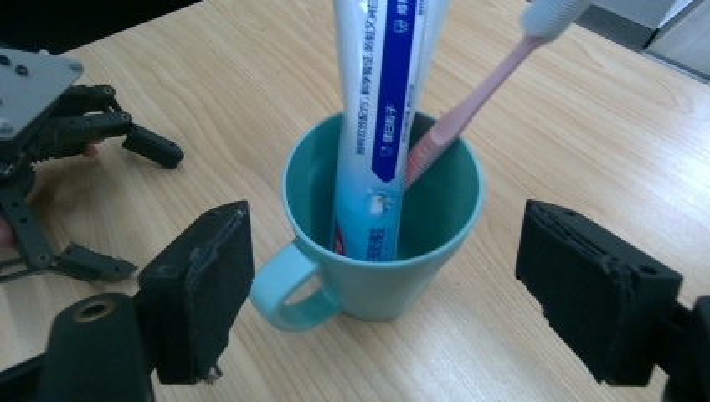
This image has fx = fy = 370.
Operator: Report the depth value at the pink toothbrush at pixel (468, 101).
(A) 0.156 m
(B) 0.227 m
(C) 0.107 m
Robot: A
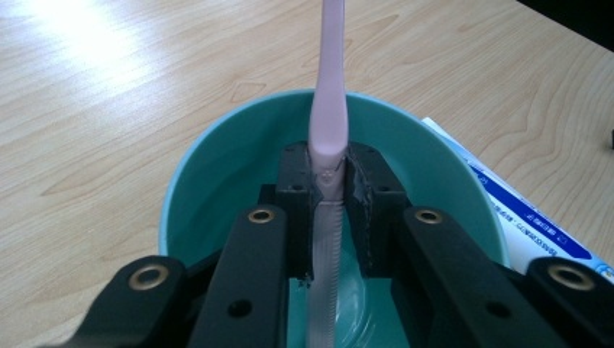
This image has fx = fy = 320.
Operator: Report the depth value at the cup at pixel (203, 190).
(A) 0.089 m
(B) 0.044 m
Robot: A
